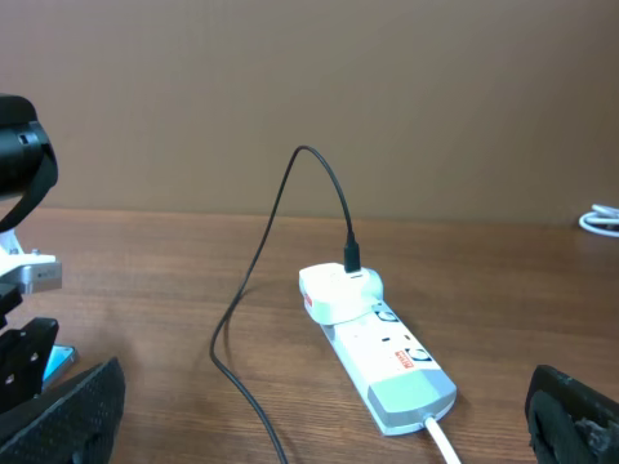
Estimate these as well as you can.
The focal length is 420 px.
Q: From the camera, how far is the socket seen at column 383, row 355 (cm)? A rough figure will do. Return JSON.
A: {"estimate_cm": 33}
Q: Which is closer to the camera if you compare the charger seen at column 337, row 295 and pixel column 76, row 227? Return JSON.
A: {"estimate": "charger seen at column 337, row 295"}
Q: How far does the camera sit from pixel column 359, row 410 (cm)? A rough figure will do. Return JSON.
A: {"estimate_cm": 32}
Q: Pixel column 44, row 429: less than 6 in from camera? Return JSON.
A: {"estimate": true}
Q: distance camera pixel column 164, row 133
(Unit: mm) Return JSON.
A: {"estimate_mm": 630}
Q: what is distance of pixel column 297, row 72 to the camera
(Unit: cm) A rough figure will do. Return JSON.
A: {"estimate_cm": 57}
